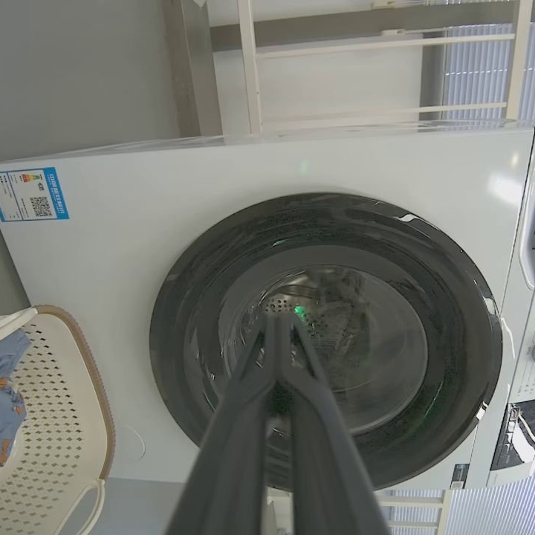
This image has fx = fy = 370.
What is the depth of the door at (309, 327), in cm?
45.5
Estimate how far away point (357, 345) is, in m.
0.54
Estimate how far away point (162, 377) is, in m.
0.51
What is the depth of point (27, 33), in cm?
55.8
